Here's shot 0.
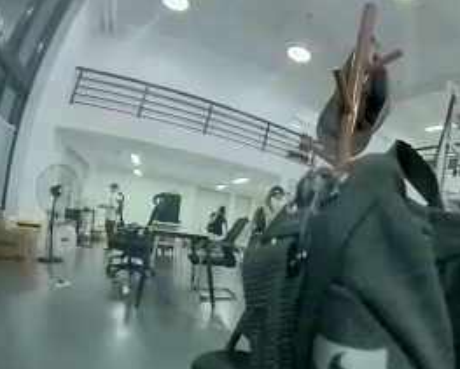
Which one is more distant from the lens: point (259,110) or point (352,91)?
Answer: point (259,110)
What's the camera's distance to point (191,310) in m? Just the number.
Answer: 2.60
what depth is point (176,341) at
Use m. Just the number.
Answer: 1.90
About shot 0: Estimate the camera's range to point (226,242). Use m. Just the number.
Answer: 3.23
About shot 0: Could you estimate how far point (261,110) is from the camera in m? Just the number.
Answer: 6.88
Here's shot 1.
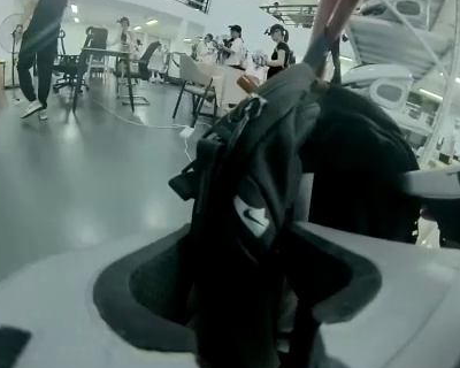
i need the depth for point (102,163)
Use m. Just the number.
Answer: 1.15
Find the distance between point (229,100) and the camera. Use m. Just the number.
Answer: 1.89
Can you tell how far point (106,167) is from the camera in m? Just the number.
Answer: 1.13
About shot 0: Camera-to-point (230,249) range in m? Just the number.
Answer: 3.18
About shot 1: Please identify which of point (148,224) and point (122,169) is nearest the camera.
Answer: point (148,224)
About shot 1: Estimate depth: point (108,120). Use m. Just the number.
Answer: 1.70
